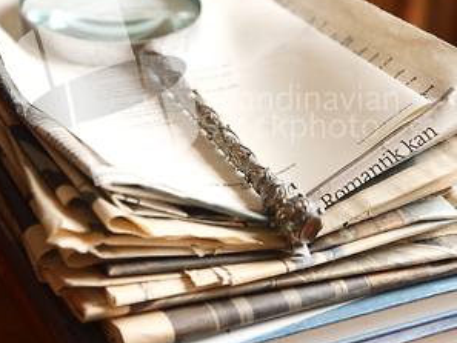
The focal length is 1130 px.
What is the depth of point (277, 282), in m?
0.441
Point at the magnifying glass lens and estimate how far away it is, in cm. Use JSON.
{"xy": [110, 5], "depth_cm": 57.7}
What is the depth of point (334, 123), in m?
0.488
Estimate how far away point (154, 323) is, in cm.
42.1
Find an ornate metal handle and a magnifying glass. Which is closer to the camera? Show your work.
Ornate metal handle: at (242, 157), depth ~ 46.8 cm
Magnifying glass: at (143, 29), depth ~ 55.9 cm
Comparison: 46.8 < 55.9
Closer to the camera: ornate metal handle
